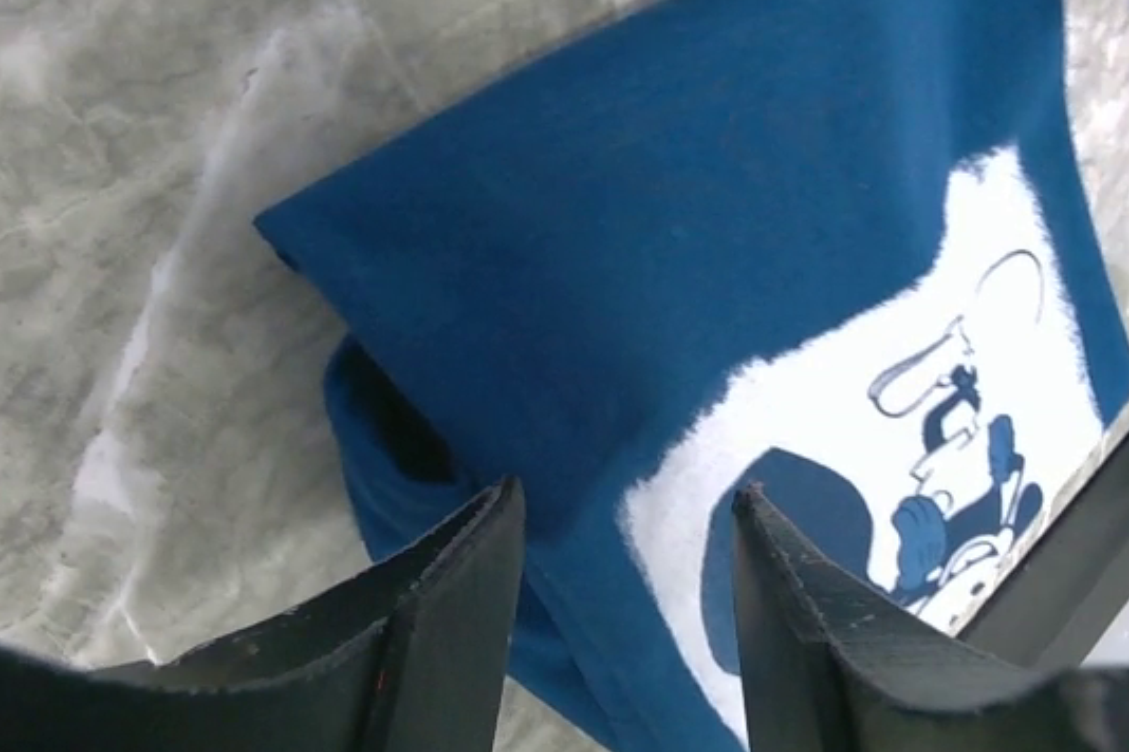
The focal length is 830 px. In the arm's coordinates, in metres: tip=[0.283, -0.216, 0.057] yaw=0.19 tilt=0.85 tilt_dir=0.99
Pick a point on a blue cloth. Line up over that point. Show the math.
Blue cloth: pixel (768, 233)
Spot straight below the gripper: (564, 469)
Gap right in the picture: about 0.050 m
Gap up in the picture: about 0.044 m
Picture right, in the arm's axes = (cos(yaw), sin(yaw)) = (cos(0.19), sin(0.19)) = (0.982, 0.189)
Picture up, in the arm's axes = (-sin(yaw), cos(yaw)) = (-0.189, 0.982)
Move = gap right * picture right + gap up * picture up = 0.050 * (0.982, 0.189) + 0.044 * (-0.189, 0.982) = (0.041, 0.053) m
New position = tip + move = (0.283, -0.216) + (0.041, 0.053) = (0.324, -0.163) m
Length of the move = sqrt(0.041^2 + 0.053^2) = 0.067 m
Already lined up (within 0.02 m)? 0.067 >= 0.02, so no
